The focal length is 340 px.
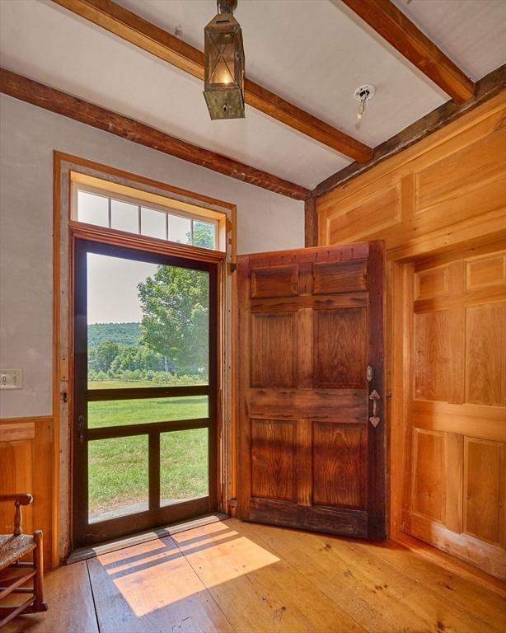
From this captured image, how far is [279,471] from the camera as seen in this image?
261cm

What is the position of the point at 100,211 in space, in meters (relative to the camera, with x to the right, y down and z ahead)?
(-1.09, -0.75, 2.42)

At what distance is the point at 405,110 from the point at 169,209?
1.83 metres

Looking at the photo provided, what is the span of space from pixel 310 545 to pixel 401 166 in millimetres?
2772

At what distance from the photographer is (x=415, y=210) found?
238cm

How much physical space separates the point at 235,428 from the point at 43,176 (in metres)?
2.27

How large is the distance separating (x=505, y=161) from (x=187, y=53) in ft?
6.07

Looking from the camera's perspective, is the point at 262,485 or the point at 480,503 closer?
the point at 480,503

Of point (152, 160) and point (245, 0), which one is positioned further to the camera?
point (152, 160)

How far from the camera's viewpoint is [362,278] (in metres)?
2.48

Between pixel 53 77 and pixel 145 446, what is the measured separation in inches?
97.6

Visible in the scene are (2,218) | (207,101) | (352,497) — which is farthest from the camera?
(352,497)

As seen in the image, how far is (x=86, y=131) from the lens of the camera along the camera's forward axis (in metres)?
2.27

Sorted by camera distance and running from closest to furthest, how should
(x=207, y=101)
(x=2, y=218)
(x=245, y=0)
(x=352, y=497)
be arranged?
1. (x=207, y=101)
2. (x=245, y=0)
3. (x=2, y=218)
4. (x=352, y=497)

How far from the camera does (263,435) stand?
8.77 ft

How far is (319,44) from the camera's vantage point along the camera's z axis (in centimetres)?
179

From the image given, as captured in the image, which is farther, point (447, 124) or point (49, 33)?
point (447, 124)

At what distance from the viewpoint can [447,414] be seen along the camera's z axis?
2.27 metres

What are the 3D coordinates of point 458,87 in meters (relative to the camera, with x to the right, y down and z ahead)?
(1.21, -1.34, 1.97)

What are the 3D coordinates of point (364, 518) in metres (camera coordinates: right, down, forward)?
(0.79, 1.42, 2.38)

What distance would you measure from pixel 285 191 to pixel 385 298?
1416 millimetres

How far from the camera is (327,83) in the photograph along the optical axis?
2066 millimetres

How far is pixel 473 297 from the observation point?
217cm
